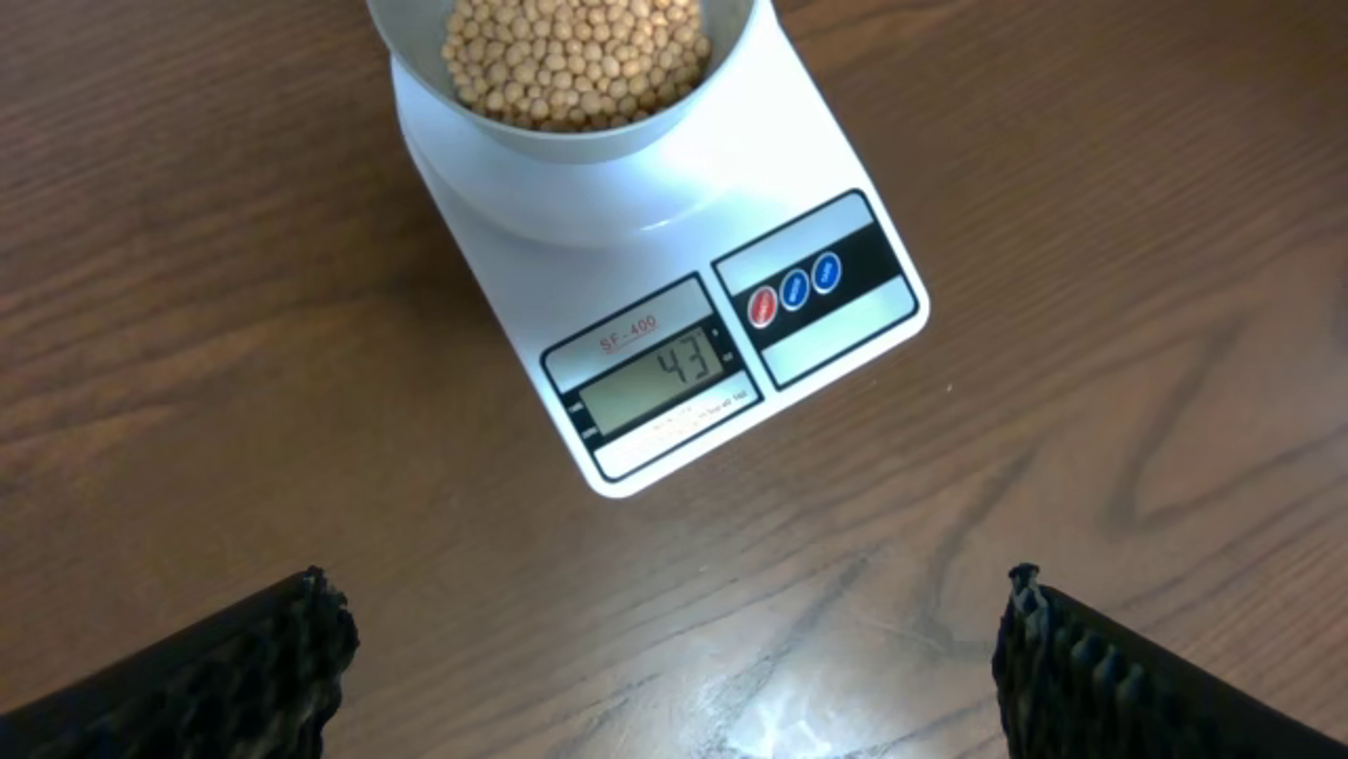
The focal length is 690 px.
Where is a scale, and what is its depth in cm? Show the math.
Position in the image: (696, 273)
Edges: (480, 286), (823, 101)
Size in pixels = sqrt((823 - 480)^2 + (286 - 101)^2) = 390 px
True size: about 15.1 cm
Distance = focal length * true size / size in pixels = 690 * 15.1 / 390 = 26.7 cm
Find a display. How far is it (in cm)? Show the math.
Position in the image: (681, 365)
Edges: (591, 411), (713, 349)
Size in pixels = sqrt((713 - 591)^2 + (411 - 349)^2) = 137 px
True size: about 5.1 cm
Distance = focal length * true size / size in pixels = 690 * 5.1 / 137 = 25.7 cm
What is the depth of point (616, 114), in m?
0.232
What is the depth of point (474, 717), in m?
0.254
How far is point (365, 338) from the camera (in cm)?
26.6
